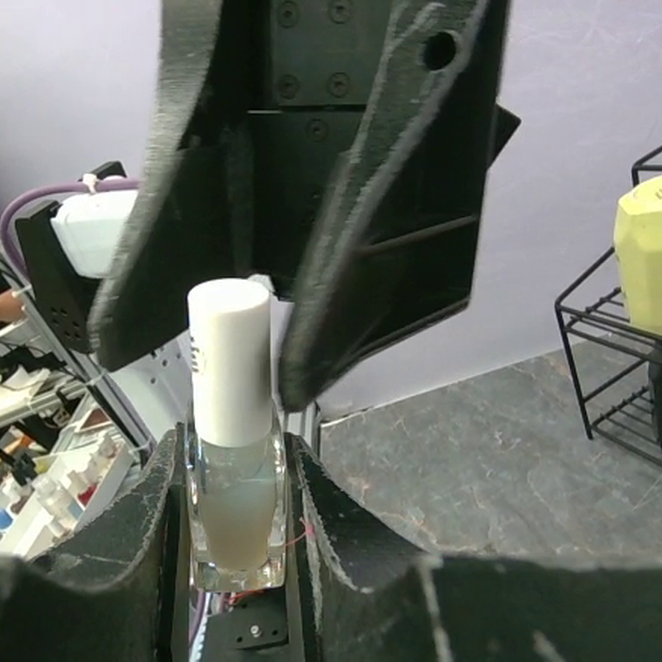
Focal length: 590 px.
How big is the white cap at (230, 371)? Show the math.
True size ≈ 3.3 cm
Edges: (228, 278), (233, 446)
Size in pixels = sqrt((233 - 228)^2 + (446 - 278)^2) = 168 px
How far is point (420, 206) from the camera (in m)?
0.155
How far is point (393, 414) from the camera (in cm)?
80.1
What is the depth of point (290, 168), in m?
0.176
